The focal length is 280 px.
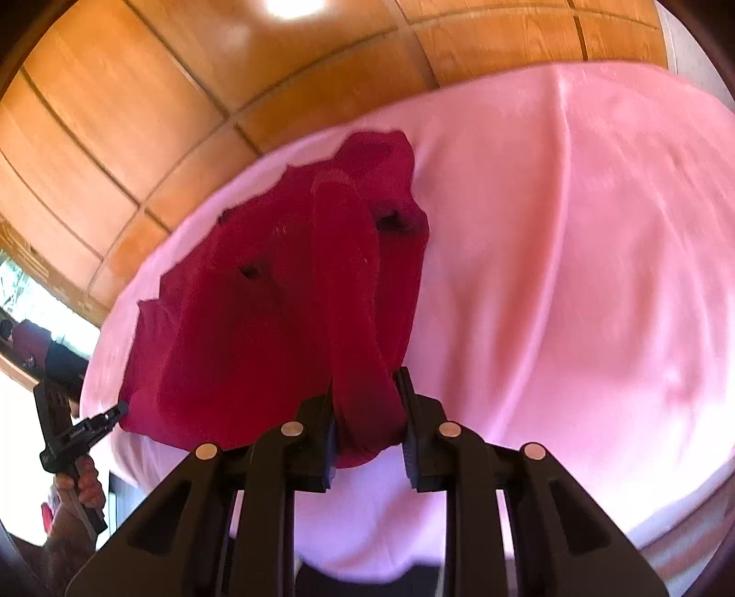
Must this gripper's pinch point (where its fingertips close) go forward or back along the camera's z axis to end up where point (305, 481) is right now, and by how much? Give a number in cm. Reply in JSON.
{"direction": "back", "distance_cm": 6.5}

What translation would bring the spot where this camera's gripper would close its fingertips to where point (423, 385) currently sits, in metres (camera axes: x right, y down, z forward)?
(0.029, 0.005, 0.011)

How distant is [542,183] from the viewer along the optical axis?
0.167 m

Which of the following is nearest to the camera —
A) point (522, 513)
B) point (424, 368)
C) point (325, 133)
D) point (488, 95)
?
point (522, 513)

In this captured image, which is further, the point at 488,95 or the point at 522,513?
the point at 488,95

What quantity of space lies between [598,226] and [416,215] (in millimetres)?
129

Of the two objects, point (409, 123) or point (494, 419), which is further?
point (409, 123)

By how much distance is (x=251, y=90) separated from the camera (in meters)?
0.386

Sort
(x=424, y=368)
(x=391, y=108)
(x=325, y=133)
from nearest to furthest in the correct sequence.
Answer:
(x=424, y=368), (x=391, y=108), (x=325, y=133)

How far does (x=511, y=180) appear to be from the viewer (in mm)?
183

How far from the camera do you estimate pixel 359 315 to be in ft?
0.346

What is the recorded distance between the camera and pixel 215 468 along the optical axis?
0.058 meters

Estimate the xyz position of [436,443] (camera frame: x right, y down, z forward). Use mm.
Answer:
(20, 39, 73)

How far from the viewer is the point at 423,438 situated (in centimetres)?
7.4

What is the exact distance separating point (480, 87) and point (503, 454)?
465 millimetres

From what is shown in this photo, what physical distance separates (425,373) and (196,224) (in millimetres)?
592

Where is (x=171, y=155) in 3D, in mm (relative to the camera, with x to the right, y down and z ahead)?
(-454, -353, 465)

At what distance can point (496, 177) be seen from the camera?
19.1 cm

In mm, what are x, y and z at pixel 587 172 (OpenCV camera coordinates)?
(173, -105, 150)

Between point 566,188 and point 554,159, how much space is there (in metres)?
0.044

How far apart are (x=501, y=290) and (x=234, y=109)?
58.1 cm

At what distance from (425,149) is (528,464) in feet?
0.950

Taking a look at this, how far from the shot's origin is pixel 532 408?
0.355ft

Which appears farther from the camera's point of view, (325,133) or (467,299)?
(325,133)

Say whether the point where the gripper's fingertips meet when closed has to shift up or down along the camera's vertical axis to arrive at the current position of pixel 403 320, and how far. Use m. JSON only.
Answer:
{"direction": "up", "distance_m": 0.029}

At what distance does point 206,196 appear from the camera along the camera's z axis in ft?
1.888

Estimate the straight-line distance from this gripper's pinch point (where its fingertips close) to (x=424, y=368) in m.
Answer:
0.034
